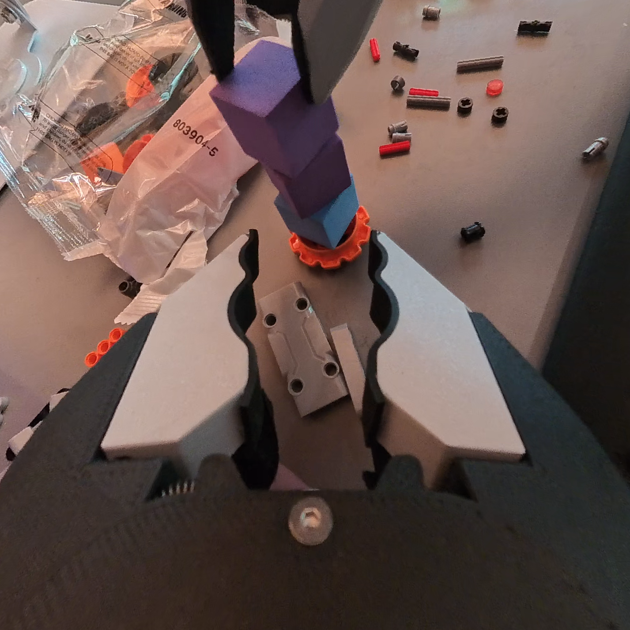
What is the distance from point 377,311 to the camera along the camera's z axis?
10.8 cm

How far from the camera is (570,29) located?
0.575 feet

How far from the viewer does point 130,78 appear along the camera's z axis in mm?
201

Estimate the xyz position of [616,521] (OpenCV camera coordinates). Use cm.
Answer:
(4.4, 3.0, 5.7)

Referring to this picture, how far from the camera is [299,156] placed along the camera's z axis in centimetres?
10.7

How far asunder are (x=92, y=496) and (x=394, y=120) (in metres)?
0.20

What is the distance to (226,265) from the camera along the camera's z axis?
10.9 cm

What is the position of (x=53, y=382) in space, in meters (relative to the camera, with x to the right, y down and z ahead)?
(-0.138, 0.033, 0.192)

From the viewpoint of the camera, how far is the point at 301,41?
75 millimetres

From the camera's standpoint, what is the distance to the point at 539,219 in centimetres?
15.5

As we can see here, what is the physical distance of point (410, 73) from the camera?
0.19 meters

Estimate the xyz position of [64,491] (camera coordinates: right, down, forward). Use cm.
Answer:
(-4.0, 2.7, 6.0)

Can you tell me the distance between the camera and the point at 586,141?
0.16m

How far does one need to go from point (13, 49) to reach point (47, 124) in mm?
165

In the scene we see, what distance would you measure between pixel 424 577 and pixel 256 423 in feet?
0.14
